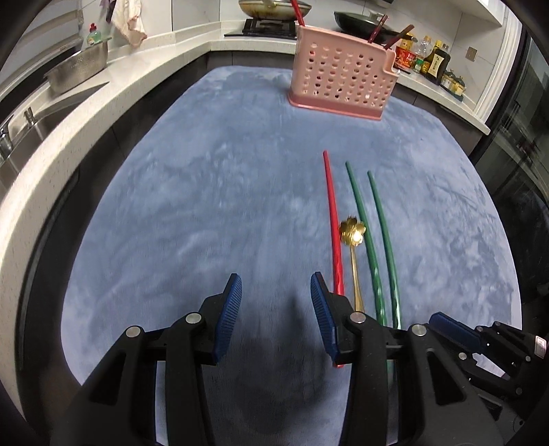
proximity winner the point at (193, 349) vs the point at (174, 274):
The point at (193, 349).
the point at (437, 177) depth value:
27.7 cm.
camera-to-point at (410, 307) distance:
16.3 cm.
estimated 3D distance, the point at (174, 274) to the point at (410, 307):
22.0 cm.
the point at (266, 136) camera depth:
26.9 cm.
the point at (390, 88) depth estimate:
28.5 cm.
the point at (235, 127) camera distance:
27.5 cm.
